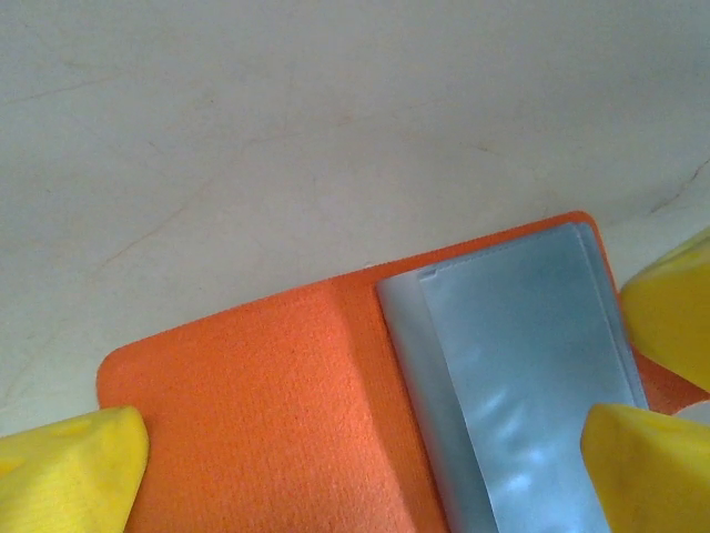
| range to the spot at x=404, y=80 (centimeters) | 13.5 |
| farther object (the spot at x=30, y=86 | the spot at x=642, y=422) | spot at x=30, y=86 |
| distance camera to the spot at x=455, y=279 (centimeters) | 12.0 |
| distance camera to the spot at x=314, y=46 (centimeters) | 13.1 |
